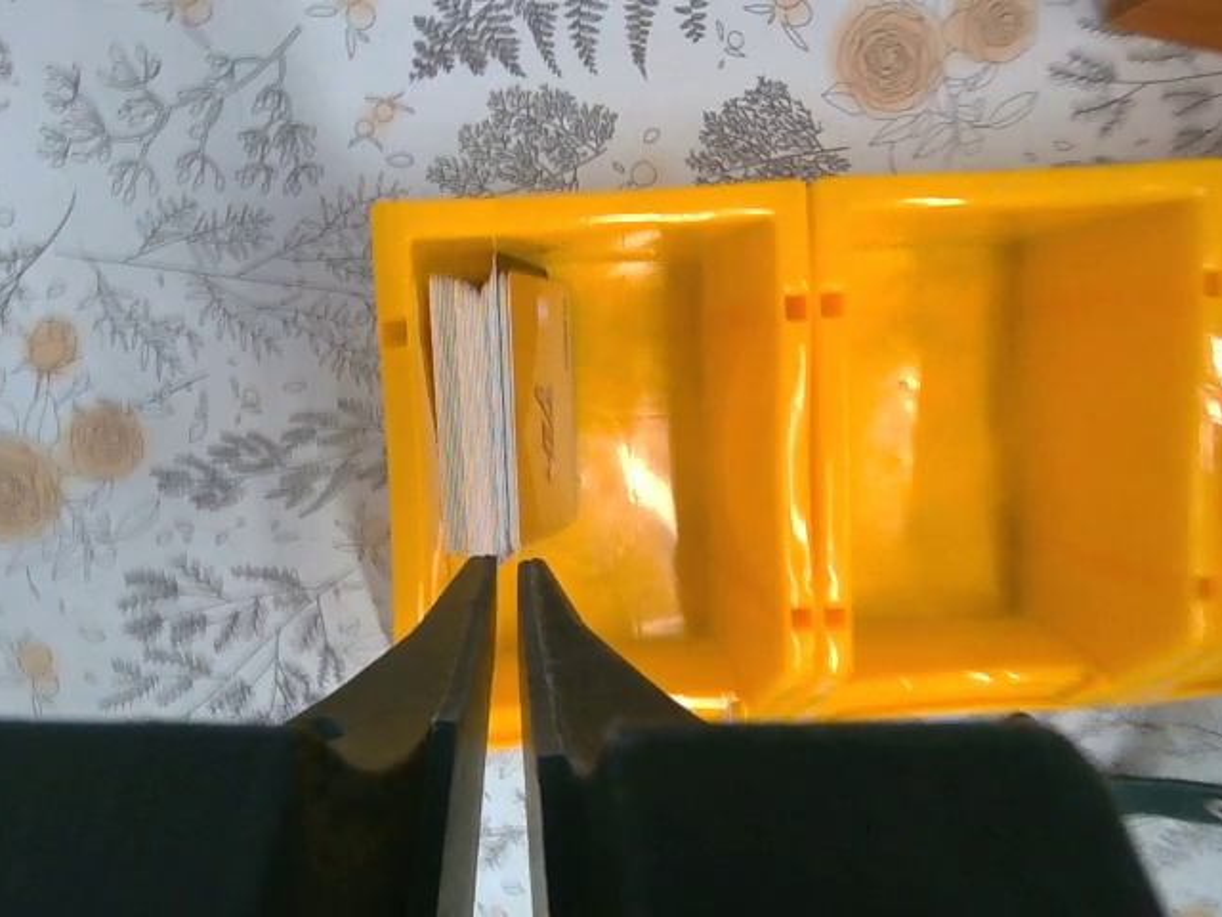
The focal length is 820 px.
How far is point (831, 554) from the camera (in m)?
0.234
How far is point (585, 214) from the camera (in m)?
0.221
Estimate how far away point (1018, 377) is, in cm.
30.7
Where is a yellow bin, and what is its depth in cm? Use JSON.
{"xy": [1018, 304], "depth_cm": 30.4}
